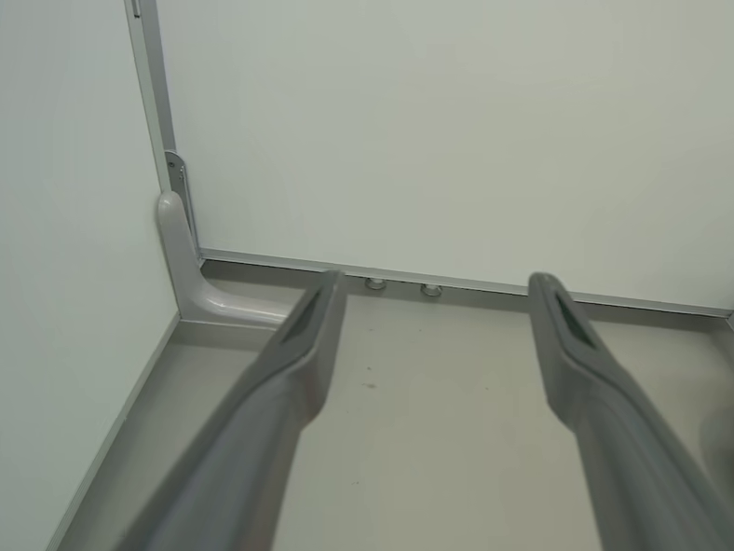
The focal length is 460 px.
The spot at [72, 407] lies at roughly 42.2 cm from the camera.
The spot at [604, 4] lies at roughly 46.3 cm from the camera.
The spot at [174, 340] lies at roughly 69.4 cm from the camera.
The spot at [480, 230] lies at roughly 67.4 cm from the camera.
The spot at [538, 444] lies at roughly 60.8 cm from the camera.
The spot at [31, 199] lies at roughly 33.7 cm from the camera.
